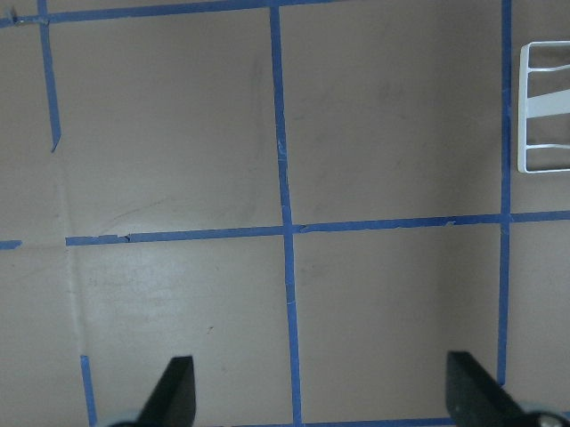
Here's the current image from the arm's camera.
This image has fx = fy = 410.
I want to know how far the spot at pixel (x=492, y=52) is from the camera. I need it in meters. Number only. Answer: 0.427
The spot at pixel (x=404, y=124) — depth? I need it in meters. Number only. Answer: 0.440
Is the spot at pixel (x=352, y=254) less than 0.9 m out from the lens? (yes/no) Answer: Yes
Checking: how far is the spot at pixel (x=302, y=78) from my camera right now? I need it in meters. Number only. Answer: 0.435
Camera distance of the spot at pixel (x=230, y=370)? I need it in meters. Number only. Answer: 0.485
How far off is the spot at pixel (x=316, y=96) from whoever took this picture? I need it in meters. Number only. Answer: 0.438
